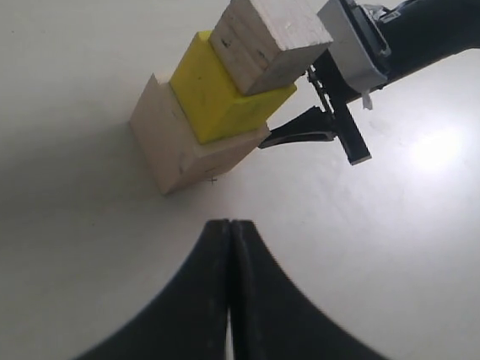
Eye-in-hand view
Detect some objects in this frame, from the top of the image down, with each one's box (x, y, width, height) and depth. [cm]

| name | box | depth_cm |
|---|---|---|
| yellow block | [170, 31, 126, 113] | 28.9 |
| wooden block | [130, 75, 140, 119] | 33.1 |

